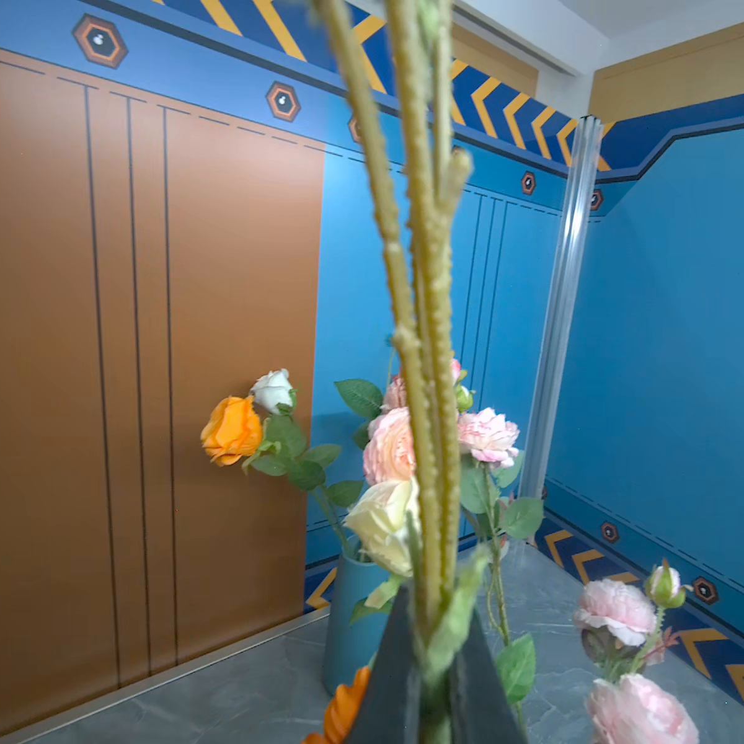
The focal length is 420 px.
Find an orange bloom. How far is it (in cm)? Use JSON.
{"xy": [230, 438], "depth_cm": 43.6}
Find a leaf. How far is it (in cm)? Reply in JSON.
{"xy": [516, 659], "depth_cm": 31.9}
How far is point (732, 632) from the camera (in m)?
0.75
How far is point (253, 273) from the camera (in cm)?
60.0
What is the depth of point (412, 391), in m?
0.07
